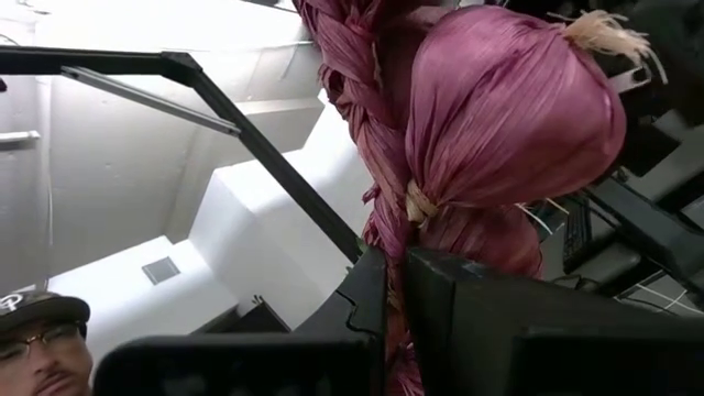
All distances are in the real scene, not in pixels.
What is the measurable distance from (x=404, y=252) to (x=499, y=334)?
62 millimetres

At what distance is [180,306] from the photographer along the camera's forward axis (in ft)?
10.23

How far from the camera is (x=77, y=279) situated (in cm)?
297.3

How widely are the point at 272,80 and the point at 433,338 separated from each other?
10.549ft

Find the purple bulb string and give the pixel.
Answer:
(506,110)

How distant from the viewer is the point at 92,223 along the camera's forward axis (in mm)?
2774

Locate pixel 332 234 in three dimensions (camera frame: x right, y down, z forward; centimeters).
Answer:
(-4.8, 6.8, 66.5)

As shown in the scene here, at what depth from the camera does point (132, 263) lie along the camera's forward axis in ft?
10.57

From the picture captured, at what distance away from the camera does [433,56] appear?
0.329 feet

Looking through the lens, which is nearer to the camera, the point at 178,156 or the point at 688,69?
the point at 688,69

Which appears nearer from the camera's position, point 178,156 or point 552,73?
point 552,73

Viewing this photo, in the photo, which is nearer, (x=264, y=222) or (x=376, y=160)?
(x=376, y=160)

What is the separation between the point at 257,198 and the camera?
10.522 feet

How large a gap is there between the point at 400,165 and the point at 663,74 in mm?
174

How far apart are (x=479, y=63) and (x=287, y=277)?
9.824 feet

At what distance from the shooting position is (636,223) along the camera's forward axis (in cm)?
45.9

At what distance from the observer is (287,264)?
2923 millimetres

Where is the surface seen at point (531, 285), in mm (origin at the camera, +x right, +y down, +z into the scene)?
(29, 15, 60)
